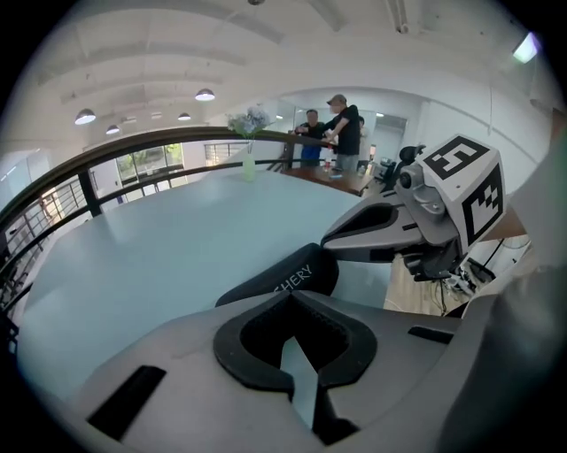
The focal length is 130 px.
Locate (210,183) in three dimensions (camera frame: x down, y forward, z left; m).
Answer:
(-0.185, 0.532, 0.343)

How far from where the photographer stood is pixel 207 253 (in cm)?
21.2

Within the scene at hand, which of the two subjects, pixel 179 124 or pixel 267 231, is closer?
pixel 267 231

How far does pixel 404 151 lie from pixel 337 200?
1.02 m

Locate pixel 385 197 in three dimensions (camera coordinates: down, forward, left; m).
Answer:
(-0.033, 0.140, -0.119)

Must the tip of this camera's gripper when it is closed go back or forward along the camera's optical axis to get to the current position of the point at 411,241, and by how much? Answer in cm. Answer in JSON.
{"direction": "back", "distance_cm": 2.2}

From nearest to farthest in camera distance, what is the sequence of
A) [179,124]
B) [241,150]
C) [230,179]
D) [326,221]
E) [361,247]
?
[361,247], [326,221], [230,179], [241,150], [179,124]

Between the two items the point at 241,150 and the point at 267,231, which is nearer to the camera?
the point at 267,231

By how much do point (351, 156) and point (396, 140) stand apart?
176.78 inches

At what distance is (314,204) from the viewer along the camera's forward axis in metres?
0.41

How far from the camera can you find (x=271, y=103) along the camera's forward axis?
294.5 centimetres

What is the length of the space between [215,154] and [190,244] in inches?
228.75

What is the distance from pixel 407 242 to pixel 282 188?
1.581 feet

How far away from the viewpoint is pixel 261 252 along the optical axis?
22.9 centimetres

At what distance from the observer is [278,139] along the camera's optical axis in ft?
3.10

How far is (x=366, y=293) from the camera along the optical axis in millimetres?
171

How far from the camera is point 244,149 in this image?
2178 millimetres

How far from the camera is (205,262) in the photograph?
0.641ft

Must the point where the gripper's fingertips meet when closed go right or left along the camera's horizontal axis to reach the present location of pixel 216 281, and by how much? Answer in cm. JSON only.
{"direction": "left", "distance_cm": 11.0}

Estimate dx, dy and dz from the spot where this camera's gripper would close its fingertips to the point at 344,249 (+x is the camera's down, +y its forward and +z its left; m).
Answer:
(-0.029, 0.019, -0.049)

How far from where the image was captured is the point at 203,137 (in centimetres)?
56.0

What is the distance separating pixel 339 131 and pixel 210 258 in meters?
1.99

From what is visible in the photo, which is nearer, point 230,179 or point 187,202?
point 187,202

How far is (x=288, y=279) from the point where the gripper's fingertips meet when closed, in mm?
20

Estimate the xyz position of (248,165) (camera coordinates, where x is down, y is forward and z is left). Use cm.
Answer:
(-25.8, 54.1, 17.1)

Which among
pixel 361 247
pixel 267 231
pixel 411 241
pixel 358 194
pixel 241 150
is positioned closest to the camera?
pixel 411 241

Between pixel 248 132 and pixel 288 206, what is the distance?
1.034 feet
